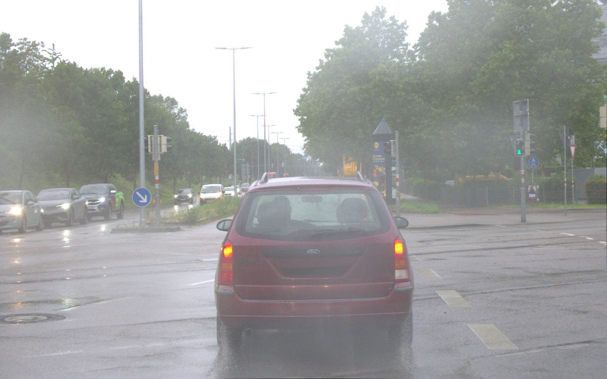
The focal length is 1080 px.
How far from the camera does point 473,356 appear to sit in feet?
29.3

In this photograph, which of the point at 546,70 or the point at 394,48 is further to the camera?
the point at 394,48

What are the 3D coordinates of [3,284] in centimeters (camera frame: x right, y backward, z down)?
(-440, -1600, 145)

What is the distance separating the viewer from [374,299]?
8189 millimetres

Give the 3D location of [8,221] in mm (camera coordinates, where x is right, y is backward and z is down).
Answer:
(-9815, -36329, 1189)

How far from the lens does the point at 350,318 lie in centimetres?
813

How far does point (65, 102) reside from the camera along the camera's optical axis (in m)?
71.2

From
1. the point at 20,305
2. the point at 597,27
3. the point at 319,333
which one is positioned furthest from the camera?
the point at 597,27

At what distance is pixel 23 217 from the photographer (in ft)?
120

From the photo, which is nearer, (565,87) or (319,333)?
(319,333)

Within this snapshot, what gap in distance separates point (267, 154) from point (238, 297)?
3.61 ft

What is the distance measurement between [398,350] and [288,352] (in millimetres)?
1240

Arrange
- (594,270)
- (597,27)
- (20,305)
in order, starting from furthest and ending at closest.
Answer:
1. (597,27)
2. (594,270)
3. (20,305)

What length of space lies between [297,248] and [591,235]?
18221mm

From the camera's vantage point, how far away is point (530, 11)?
67615 millimetres

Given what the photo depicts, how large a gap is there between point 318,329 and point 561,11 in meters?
63.7

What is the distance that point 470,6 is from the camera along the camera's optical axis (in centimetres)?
7411

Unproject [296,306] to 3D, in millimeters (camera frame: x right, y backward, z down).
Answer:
(-36, -8170, 904)

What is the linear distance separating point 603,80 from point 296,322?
64.7 meters

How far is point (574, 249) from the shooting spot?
21076mm

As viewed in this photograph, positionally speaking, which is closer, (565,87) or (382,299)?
(382,299)

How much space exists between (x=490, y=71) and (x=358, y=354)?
198 feet

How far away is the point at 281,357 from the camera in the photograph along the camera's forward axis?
815cm
